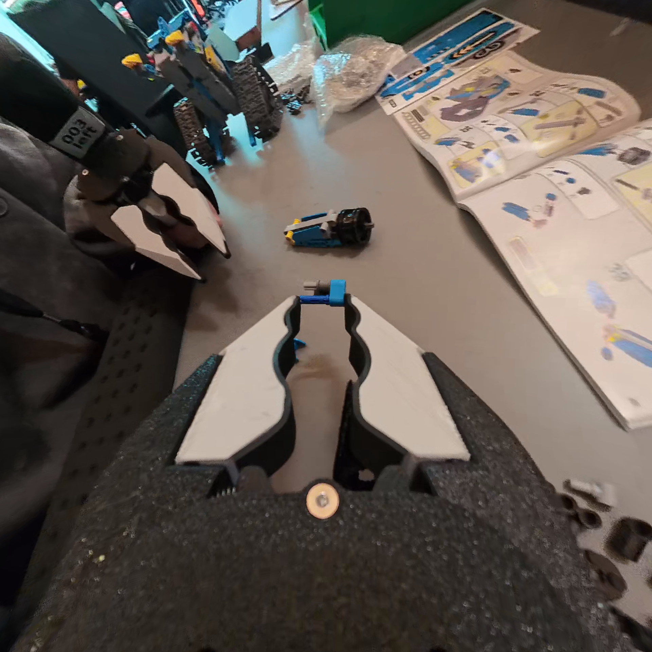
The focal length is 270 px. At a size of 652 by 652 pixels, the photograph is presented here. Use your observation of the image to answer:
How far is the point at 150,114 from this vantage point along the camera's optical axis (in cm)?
91.3

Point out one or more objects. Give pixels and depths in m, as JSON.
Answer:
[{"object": "grey table", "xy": [441, 310], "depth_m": 0.193}]

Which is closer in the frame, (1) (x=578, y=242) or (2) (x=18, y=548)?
(1) (x=578, y=242)

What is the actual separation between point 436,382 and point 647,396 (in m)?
0.127

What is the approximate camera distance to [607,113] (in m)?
0.199

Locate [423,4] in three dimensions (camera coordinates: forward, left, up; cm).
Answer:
(37.7, -13.4, 44.3)

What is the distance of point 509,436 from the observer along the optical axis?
2.64 inches

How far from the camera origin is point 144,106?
0.993m

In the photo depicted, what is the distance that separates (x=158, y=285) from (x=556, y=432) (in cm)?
37.7

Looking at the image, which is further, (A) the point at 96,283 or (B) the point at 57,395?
(A) the point at 96,283

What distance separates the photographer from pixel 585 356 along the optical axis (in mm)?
145

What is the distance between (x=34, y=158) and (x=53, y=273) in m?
0.141

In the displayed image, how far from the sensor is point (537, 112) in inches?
8.67

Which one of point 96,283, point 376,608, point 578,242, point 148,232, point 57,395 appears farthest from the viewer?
point 96,283

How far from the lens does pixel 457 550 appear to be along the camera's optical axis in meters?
0.045

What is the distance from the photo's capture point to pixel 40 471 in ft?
0.827

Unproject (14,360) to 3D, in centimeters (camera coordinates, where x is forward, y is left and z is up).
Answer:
(27.0, 30.7, -3.4)

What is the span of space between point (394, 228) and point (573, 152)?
136mm
